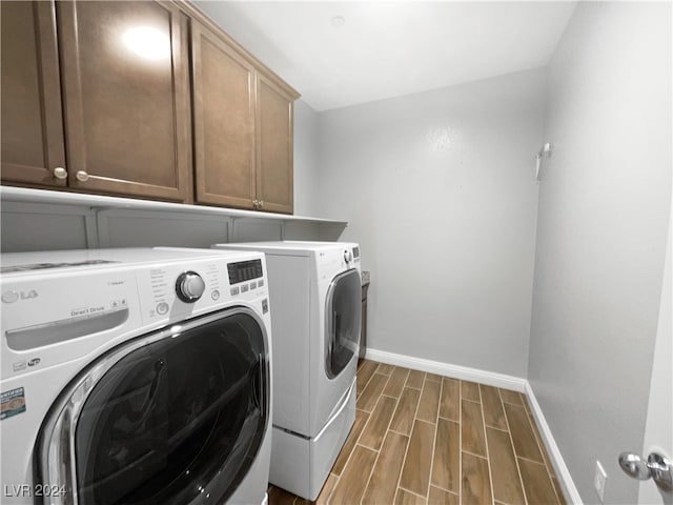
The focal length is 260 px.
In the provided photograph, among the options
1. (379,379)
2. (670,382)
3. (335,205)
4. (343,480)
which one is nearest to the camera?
(670,382)

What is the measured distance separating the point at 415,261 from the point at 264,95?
183cm

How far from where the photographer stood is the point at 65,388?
0.46 m

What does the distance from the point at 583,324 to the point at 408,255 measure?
4.58ft

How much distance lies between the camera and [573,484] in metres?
1.25

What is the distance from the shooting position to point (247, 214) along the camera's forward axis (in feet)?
4.87

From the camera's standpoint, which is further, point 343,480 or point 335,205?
point 335,205

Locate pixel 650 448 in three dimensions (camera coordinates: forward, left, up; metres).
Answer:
(0.51, -0.63, -0.39)

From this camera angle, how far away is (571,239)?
1.39 m

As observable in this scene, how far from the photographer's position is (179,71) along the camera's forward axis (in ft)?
3.63

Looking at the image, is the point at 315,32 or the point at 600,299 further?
the point at 315,32

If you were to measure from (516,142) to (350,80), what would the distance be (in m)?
1.46

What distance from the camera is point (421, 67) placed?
2.02 metres

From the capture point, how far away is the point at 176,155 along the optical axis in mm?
1107

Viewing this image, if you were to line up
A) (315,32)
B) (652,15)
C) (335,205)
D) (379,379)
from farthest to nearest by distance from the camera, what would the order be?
1. (335,205)
2. (379,379)
3. (315,32)
4. (652,15)

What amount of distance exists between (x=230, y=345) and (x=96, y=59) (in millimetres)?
1047

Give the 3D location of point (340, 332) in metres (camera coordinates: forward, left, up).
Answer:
(1.42, -0.02, -0.44)

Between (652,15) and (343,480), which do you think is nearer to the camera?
(652,15)

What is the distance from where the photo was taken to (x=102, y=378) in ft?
1.69

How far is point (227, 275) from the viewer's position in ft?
2.58

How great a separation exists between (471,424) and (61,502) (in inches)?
82.8

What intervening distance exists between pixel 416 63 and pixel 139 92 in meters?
1.88

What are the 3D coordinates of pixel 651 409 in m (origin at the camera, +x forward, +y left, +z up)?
(0.52, -0.64, -0.32)
